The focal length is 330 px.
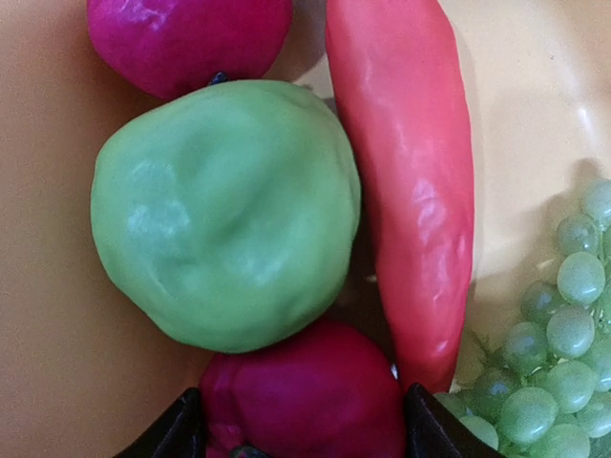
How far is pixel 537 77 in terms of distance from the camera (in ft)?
0.314

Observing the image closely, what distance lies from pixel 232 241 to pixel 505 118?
110 mm

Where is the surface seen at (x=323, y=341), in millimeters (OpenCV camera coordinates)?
(7, 31, 88)

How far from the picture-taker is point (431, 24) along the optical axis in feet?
0.234

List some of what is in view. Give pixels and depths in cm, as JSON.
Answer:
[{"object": "green fruit", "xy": [224, 215], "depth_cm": 6.2}, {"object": "red tomato", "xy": [305, 395], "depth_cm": 7.6}, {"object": "carrot", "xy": [410, 182], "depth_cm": 8.3}]

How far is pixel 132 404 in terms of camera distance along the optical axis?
0.090 metres

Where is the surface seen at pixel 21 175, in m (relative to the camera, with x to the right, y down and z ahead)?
(-0.083, -0.016, 0.073)

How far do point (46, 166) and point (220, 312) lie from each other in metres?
0.074

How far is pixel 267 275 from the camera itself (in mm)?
67

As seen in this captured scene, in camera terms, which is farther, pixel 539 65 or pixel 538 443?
pixel 539 65

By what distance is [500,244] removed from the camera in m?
0.110

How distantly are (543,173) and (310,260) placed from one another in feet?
0.335

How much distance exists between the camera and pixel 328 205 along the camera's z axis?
7.0 centimetres

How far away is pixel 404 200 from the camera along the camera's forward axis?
0.085 m

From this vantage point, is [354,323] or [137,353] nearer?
[137,353]

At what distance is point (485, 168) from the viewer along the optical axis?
10.8 centimetres

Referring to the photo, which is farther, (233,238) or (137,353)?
(137,353)

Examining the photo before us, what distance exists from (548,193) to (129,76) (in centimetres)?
16.0
